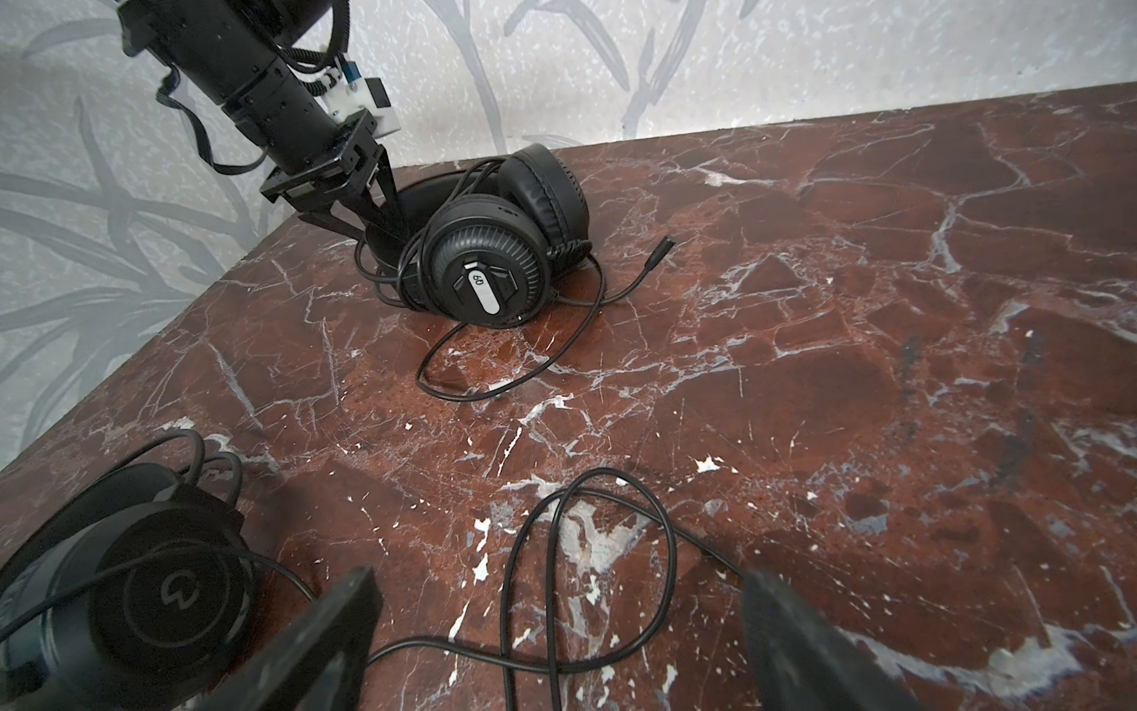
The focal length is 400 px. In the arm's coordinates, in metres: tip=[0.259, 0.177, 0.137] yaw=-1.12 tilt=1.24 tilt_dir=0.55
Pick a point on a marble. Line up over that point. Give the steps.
Marble: at (858, 381)
Going straight down, the gripper lands at: (628, 673)
Error right in the image ≈ 0.156 m
Error up in the image ≈ 0.125 m
Image right, in the arm's axes = (cos(yaw), sin(yaw)) = (cos(-1.12), sin(-1.12)) = (0.436, -0.900)
Image up, in the arm's axes = (-sin(yaw), cos(yaw)) = (0.900, 0.436)
Move = error right × image right + error up × image up = 0.156 × (0.436, -0.900) + 0.125 × (0.900, 0.436) = (0.181, -0.086) m
Target = tip + move = (0.259, 0.177) + (0.181, -0.086) = (0.440, 0.091) m
Length of the move = √(0.181² + (-0.086)²) = 0.200 m
Already lined up (within 0.02 m)? 0.200 ≥ 0.02, so no
